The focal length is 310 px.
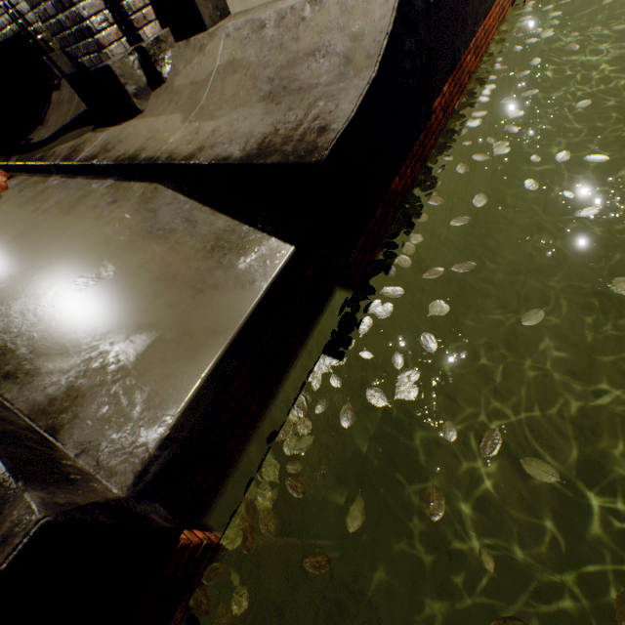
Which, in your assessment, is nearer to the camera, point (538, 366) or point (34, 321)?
point (34, 321)

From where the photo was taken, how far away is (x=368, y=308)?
91.5 inches

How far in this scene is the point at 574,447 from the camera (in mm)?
4559

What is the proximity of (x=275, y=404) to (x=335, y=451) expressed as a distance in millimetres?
1665

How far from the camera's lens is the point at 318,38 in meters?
2.02

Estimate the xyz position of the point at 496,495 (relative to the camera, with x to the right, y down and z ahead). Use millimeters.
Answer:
(2616, 2602, 4441)

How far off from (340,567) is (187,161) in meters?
4.74

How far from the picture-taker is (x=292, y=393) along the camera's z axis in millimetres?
2410

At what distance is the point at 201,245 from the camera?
6.45ft

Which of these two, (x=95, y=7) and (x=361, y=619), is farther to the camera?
(x=361, y=619)

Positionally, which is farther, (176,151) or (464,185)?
(464,185)

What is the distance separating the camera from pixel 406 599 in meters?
3.95

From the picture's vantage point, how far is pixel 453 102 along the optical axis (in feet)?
11.3

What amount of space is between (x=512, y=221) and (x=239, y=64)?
660 cm

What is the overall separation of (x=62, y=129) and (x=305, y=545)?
5.27 meters

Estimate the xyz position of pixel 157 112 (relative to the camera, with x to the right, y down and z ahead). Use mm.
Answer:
(-1364, -1760, 2754)

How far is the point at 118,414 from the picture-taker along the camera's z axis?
1469 mm

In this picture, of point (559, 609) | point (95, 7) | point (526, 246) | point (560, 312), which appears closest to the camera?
point (95, 7)

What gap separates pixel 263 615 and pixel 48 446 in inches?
89.7

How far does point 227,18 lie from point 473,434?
588cm

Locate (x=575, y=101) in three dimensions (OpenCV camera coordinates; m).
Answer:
(7.43, -5.97, 8.82)

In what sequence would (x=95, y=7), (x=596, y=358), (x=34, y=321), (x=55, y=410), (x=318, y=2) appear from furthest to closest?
(x=596, y=358), (x=95, y=7), (x=318, y=2), (x=34, y=321), (x=55, y=410)

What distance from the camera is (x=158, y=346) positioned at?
1.63 m
